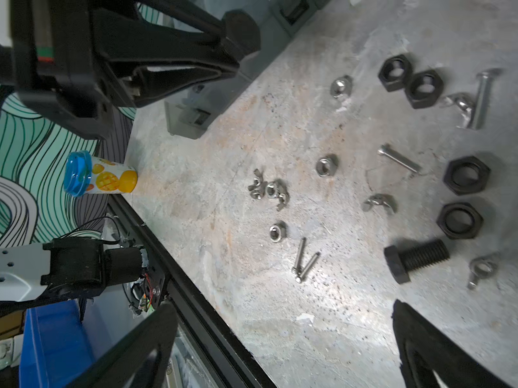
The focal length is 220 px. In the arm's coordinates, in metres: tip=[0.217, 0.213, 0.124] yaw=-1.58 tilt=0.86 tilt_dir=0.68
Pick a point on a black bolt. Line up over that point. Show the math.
Black bolt: pixel (429, 253)
Spot straight below the gripper: (363, 273)
Error right in the image ≈ 0.052 m
Error up in the image ≈ 0.019 m
Image right, in the arm's axes = (cos(yaw), sin(yaw)) = (cos(-1.58), sin(-1.58)) = (-0.009, -1.000)
Image up, in the arm's axes = (-sin(yaw), cos(yaw)) = (1.000, -0.009)
Move = error right * image right + error up * image up = 0.052 * (-0.009, -1.000) + 0.019 * (1.000, -0.009) = (0.019, -0.052) m
Target = tip + move = (0.217, 0.213) + (0.019, -0.052) = (0.236, 0.161) m
Distance to move = sqrt(0.019^2 + (-0.052)^2) = 0.055 m
Lined up already (within 0.02 m)? 0.055 >= 0.02, so no
